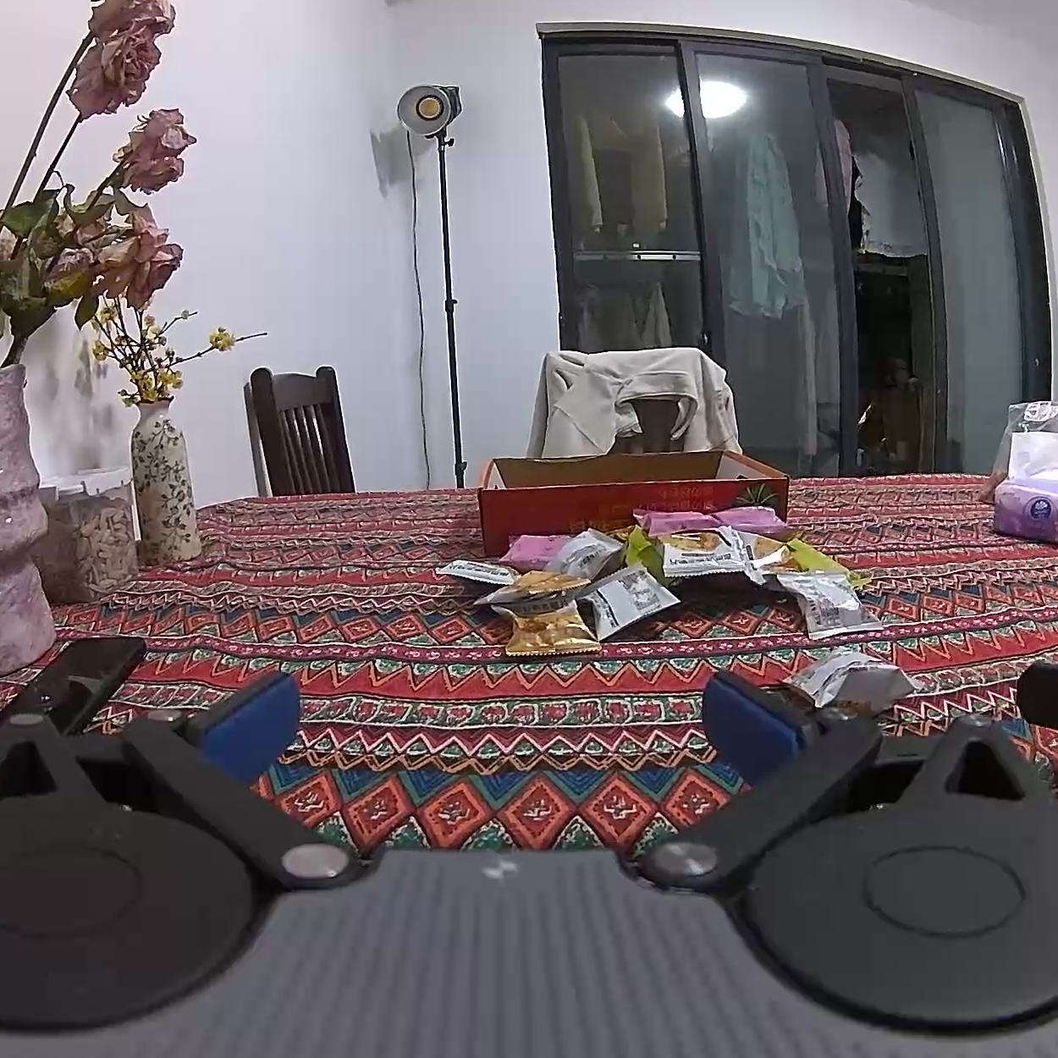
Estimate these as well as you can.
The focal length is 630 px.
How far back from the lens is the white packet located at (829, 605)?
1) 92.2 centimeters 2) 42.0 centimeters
2
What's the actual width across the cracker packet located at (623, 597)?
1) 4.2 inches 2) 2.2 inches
2
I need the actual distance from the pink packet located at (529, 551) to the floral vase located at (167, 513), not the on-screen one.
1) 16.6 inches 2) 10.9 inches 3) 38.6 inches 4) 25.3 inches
1
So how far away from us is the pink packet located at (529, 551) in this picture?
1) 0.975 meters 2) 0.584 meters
2
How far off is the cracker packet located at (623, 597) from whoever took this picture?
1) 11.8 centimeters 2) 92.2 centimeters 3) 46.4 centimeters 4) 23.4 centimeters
3
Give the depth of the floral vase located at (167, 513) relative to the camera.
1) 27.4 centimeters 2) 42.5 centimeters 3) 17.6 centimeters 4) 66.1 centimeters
4
